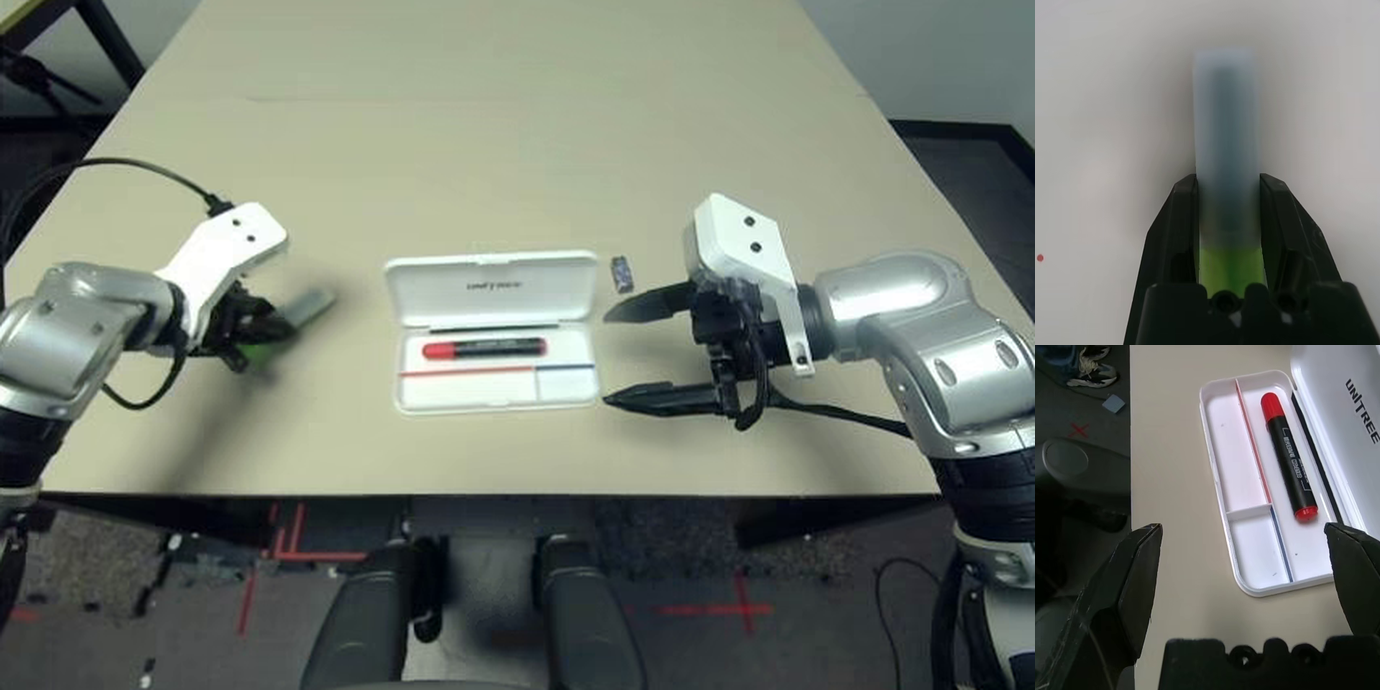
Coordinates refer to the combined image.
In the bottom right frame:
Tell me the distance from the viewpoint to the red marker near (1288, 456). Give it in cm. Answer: Its depth is about 22.6cm.
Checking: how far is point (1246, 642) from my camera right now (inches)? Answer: Maybe 7.5in.
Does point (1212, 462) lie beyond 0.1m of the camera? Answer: Yes
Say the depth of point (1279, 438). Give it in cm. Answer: Close to 23.4cm.
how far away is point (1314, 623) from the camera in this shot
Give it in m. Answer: It's roughly 0.190m from the lens.
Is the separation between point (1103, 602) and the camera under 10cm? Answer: Yes
